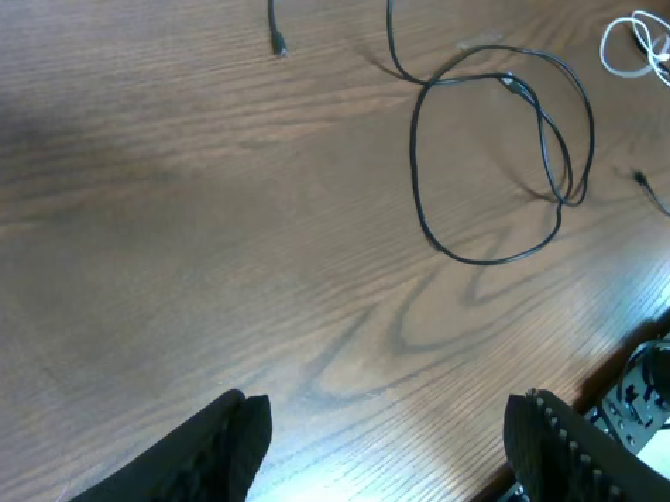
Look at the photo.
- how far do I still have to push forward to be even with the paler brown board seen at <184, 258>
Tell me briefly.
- Roughly 270 millimeters ahead of the tips.
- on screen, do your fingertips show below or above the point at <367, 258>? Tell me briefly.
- In the image, the fingertips are below the point at <367, 258>.
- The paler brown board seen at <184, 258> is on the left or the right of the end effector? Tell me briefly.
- Left, judging by the image.
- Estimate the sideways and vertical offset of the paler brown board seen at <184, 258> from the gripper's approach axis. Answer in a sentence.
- Move 172 millimeters left and 99 millimeters down.
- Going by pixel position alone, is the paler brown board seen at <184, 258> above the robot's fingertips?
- Yes.
